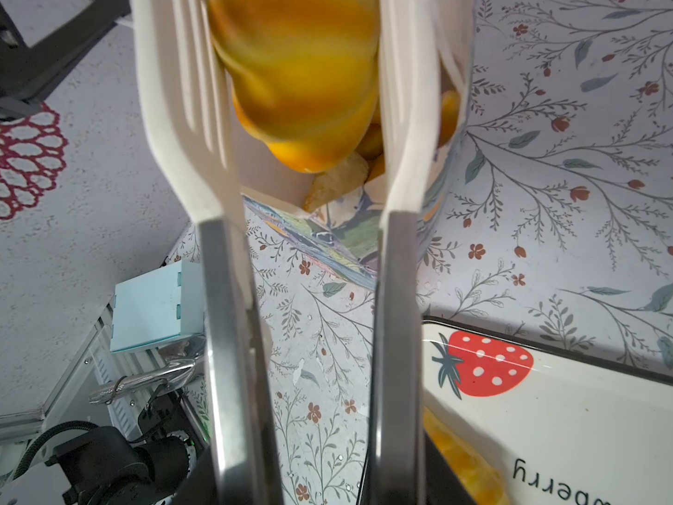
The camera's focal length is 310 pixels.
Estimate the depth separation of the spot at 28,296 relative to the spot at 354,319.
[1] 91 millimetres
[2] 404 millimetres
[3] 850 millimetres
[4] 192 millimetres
1
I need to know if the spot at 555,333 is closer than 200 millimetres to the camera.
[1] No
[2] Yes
1
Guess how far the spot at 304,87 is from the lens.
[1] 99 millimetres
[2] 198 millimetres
1
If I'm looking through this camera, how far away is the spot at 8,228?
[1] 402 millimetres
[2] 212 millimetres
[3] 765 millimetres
1
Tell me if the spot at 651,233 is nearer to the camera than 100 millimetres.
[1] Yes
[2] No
2
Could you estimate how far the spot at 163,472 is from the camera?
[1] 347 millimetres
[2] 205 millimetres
1
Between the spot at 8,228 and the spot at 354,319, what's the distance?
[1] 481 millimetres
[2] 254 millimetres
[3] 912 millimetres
1
